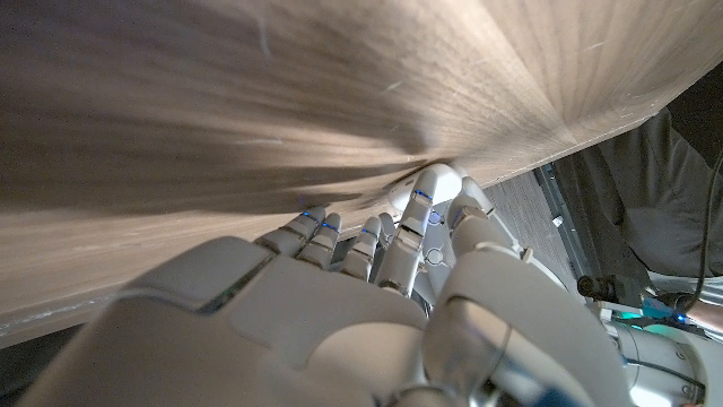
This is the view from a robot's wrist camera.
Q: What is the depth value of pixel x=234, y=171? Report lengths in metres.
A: 0.091 m
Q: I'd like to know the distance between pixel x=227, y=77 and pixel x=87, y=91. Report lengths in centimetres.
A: 2.2 cm
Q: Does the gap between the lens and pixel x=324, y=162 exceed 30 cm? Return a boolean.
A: False
